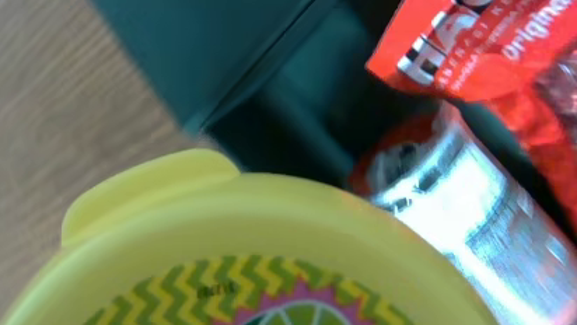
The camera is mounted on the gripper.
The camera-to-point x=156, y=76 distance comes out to 19.8 centimeters.
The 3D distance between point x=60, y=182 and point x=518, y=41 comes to 28.5 centimeters.
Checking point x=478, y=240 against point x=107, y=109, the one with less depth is point x=478, y=240.
